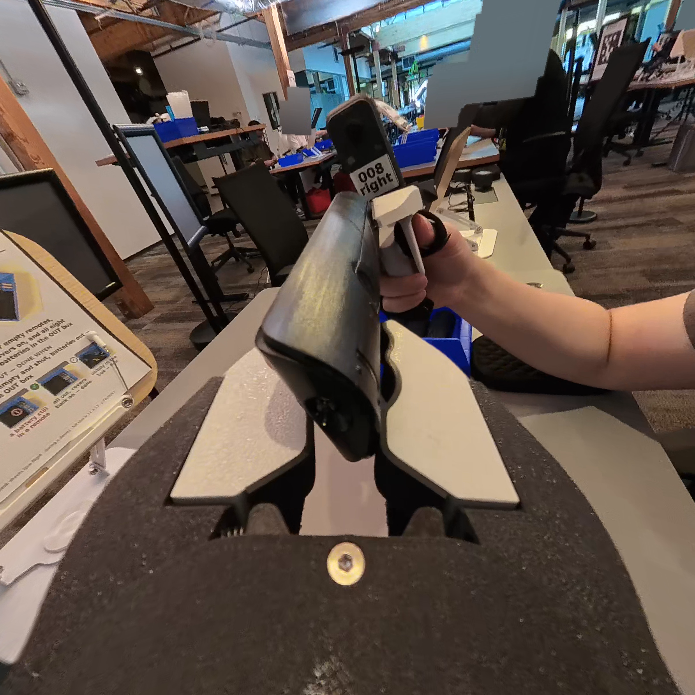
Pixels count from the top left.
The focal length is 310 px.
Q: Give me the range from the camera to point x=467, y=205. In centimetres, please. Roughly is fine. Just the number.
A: 127
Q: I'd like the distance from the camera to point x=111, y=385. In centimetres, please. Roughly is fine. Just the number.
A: 37
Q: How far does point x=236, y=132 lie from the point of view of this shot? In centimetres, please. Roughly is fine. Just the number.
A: 237
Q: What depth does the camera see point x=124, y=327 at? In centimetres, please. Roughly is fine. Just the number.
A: 40
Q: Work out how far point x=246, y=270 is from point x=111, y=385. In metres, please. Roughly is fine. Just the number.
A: 3.10
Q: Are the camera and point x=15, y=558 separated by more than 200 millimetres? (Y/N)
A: Y
